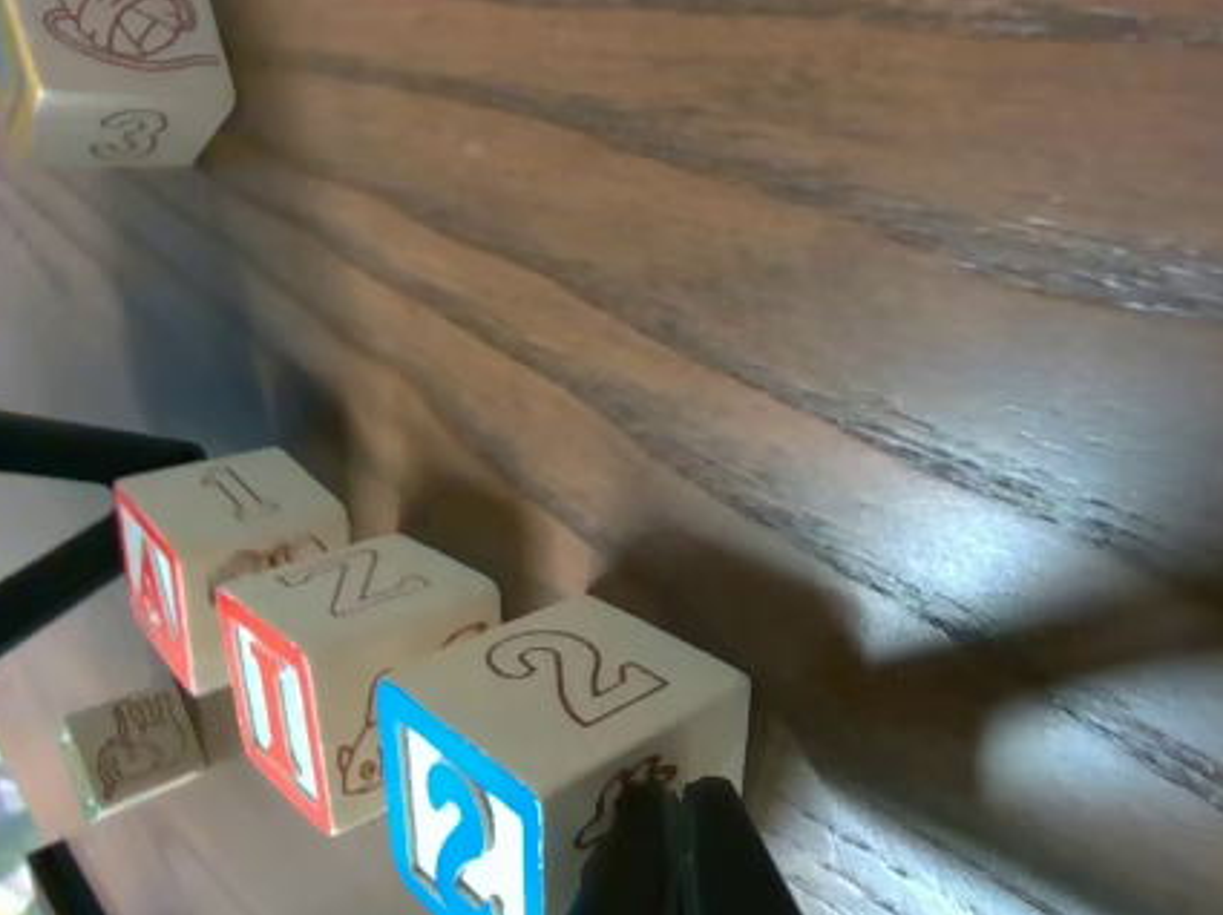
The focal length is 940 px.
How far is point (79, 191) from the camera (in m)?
0.232
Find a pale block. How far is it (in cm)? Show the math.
Pixel: (225, 516)
Opposite edges: (139, 621), (283, 452)
Size in pixels = √((283 - 139)² + (621 - 452)²) = 222 px
Real size ≈ 4.0 cm
Distance from the camera = focal length · real size / size in pixels = 940 · 4.0 / 222 = 16.9 cm
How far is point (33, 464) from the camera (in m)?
0.168
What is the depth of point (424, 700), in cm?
9.7
